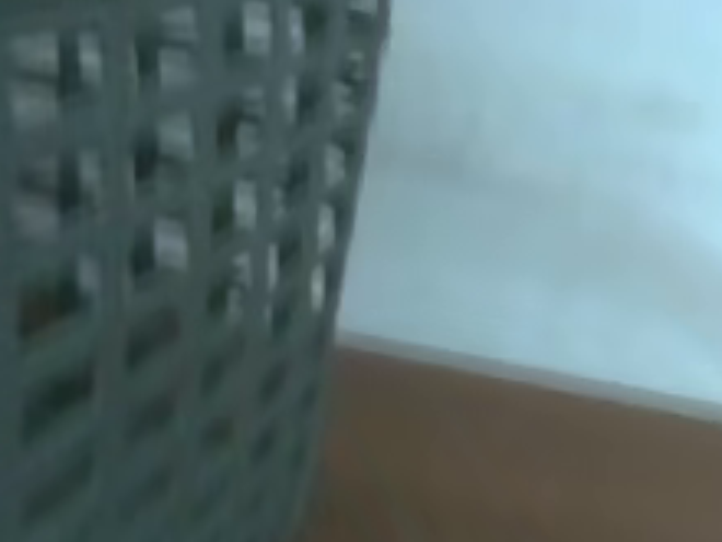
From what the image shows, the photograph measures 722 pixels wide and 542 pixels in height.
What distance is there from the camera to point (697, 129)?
0.58 m

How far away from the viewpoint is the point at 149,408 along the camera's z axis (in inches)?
10.76

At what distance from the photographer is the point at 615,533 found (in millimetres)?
486

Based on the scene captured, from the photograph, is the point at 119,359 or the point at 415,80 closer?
the point at 119,359

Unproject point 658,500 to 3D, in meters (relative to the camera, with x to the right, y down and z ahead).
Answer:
(0.150, 0.116, 0.517)

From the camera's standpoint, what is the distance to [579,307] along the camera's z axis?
63.7 centimetres

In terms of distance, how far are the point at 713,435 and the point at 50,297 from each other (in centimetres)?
45.4

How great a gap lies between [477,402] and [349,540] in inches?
6.36

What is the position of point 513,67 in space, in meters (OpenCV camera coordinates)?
(0.087, -0.114, 0.609)

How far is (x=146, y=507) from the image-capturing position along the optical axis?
0.938 feet

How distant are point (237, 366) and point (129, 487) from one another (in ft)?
0.18

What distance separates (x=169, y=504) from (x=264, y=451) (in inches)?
2.47

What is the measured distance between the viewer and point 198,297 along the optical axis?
0.928 ft

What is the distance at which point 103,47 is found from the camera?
0.22 m

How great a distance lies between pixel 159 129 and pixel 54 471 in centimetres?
8.0

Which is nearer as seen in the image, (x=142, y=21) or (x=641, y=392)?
(x=142, y=21)

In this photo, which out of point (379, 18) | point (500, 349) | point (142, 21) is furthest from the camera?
point (500, 349)

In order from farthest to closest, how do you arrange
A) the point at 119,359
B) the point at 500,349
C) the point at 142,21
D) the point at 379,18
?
the point at 500,349 → the point at 379,18 → the point at 119,359 → the point at 142,21

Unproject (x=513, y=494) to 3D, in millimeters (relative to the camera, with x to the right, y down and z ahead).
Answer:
(75, 110, 518)

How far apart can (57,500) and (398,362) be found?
42.0 cm

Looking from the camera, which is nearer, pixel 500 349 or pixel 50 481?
pixel 50 481

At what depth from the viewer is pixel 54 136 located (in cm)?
21.0

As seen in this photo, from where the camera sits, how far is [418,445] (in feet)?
1.82
